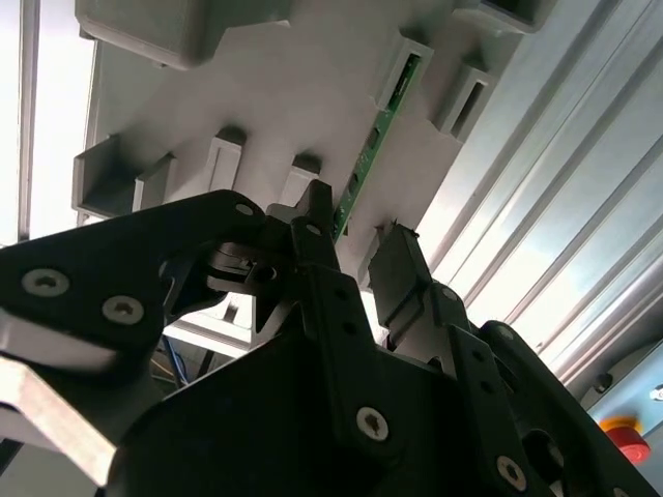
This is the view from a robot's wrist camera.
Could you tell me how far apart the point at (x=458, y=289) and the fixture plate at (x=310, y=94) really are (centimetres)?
About 17.3 centimetres.

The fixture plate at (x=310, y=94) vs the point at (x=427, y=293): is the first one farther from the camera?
yes

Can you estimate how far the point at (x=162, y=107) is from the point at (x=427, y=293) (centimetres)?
approx 19.4 centimetres

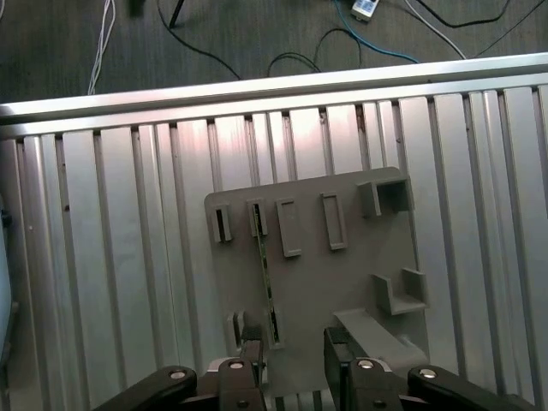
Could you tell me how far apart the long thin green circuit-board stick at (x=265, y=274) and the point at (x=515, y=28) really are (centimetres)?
About 152.0 centimetres.

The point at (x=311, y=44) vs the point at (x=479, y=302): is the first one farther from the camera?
yes

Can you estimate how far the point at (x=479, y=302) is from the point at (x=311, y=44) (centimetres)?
approx 110.2 centimetres

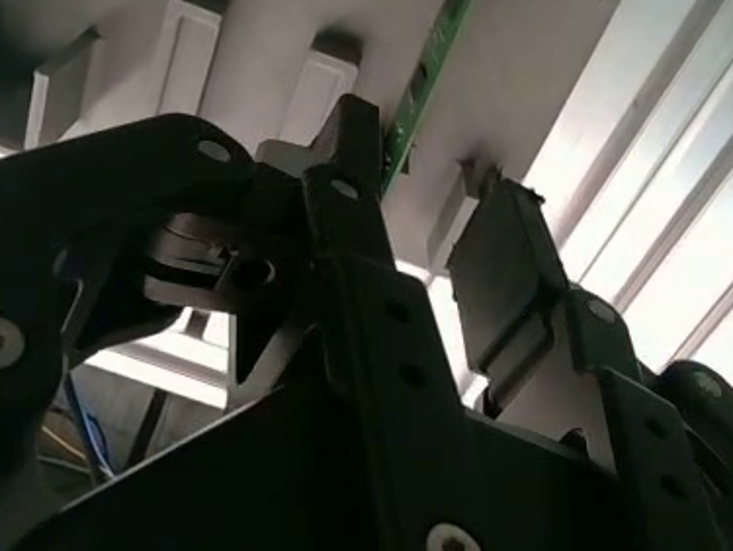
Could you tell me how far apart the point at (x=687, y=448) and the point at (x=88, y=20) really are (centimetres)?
About 23.7 centimetres.

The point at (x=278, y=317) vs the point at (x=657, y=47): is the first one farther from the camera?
no

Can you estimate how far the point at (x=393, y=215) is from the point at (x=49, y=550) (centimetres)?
approx 24.1 centimetres

